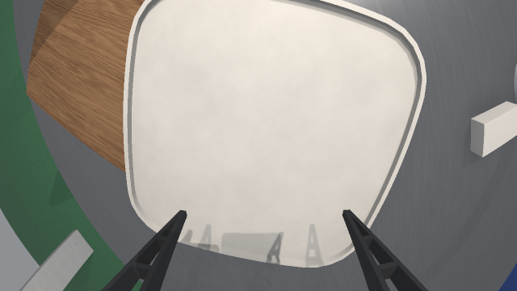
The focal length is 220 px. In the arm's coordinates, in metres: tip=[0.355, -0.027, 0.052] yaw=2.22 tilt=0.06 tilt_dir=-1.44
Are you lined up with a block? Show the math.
Block: pixel (493, 128)
Where the gripper would land: (269, 157)
Offset right in the picture ≈ 0.293 m
Offset up in the picture ≈ 0.047 m
Picture right, in the arm's axes = (cos(yaw), sin(yaw)) = (cos(2.22), sin(2.22)) = (-0.605, 0.797)
Picture up, in the arm's axes = (-sin(yaw), cos(yaw)) = (-0.797, -0.605)
Move = offset right × picture right + offset up × picture up = 0.293 × (-0.605, 0.797) + 0.047 × (-0.797, -0.605) = (-0.215, 0.205) m
Goal = tip + move = (0.355, -0.027) + (-0.215, 0.205) = (0.140, 0.178) m
Distance to move = √((-0.215)² + 0.205²) = 0.297 m
Lined up (within 0.02 m)? 0.297 ≥ 0.02, so no
